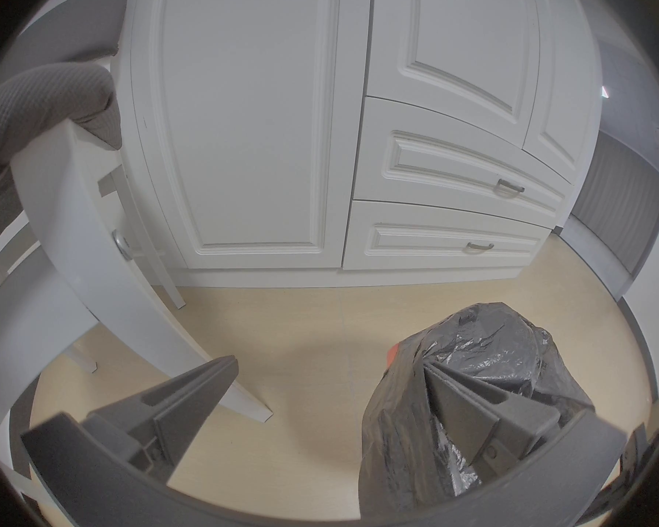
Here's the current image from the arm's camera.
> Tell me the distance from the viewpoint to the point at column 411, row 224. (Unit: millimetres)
about 406 mm
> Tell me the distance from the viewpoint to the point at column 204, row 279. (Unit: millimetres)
about 466 mm
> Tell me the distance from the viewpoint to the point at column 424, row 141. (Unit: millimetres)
about 287 mm
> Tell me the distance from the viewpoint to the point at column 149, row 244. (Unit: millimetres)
about 311 mm
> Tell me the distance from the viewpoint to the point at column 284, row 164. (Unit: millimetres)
about 300 mm
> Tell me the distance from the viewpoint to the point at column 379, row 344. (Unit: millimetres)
about 411 mm
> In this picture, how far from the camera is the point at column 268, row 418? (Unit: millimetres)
about 273 mm
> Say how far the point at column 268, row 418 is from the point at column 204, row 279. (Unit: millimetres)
about 387 mm
